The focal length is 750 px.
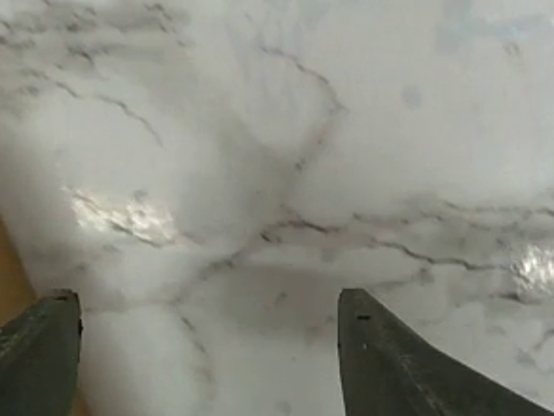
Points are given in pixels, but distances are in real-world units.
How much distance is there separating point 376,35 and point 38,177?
0.089 metres

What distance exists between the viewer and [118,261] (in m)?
0.186

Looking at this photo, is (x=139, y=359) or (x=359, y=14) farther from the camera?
(x=139, y=359)

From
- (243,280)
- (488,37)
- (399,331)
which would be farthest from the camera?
(243,280)

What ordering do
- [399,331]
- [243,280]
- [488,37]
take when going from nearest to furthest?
[399,331]
[488,37]
[243,280]

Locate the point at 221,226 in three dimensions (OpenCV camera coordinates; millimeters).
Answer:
(-14, 5, 179)

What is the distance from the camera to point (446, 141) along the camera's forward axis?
6.46 inches

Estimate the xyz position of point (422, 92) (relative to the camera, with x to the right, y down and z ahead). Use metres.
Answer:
(0.031, -0.025, 0.163)

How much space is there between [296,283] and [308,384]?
0.086 feet

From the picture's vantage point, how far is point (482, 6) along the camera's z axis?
15.6cm

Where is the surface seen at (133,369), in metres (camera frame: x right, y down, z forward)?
(-0.038, 0.042, 0.193)

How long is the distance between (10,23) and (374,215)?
3.86 inches

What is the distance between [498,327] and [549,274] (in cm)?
1.7

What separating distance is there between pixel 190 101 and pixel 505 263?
80mm

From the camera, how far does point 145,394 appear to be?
0.194m

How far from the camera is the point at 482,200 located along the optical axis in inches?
6.53

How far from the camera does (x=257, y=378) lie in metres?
0.187

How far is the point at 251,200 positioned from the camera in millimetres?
176

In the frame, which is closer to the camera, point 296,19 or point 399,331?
point 399,331

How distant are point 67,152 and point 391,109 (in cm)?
7.9

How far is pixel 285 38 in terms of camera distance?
0.165 m

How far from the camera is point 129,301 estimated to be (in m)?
0.188
